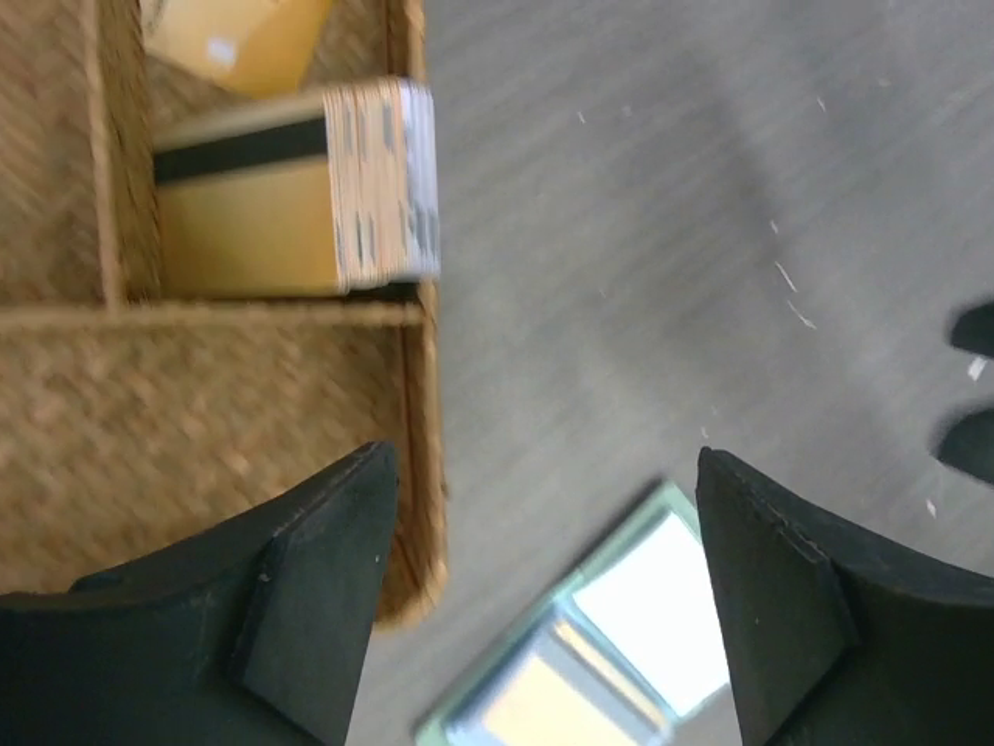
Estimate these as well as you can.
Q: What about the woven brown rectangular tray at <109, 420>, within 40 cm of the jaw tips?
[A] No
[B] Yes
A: [B]
